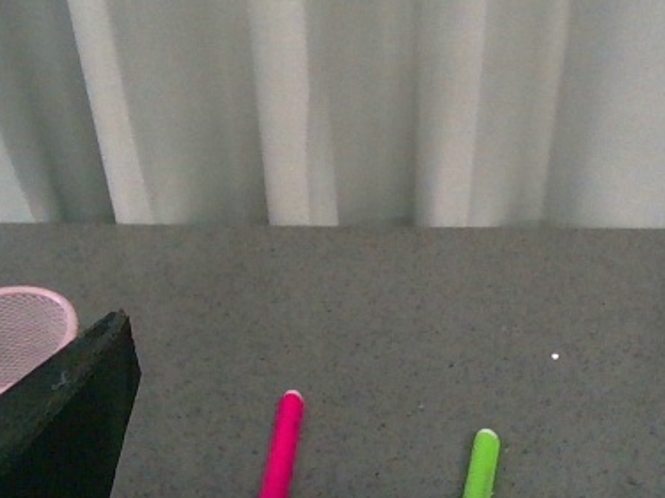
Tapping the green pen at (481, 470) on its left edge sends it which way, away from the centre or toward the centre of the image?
away from the centre

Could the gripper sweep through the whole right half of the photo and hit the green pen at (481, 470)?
yes

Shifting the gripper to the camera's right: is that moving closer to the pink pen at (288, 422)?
no

